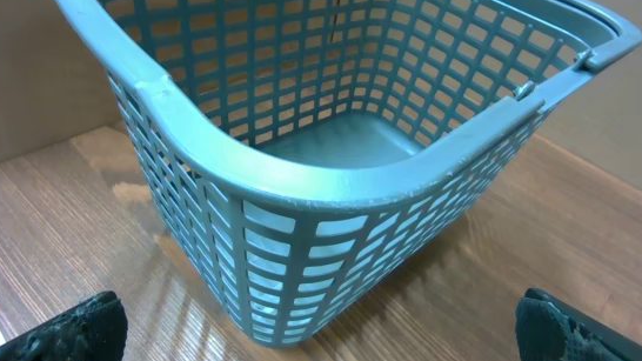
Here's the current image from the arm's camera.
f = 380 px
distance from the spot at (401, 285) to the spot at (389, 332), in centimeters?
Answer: 6
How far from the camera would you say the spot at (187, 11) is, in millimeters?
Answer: 335
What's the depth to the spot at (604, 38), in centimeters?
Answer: 35
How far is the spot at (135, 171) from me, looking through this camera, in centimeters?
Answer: 49
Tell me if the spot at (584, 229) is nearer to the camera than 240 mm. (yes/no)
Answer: no
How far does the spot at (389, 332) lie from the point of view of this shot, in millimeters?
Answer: 394
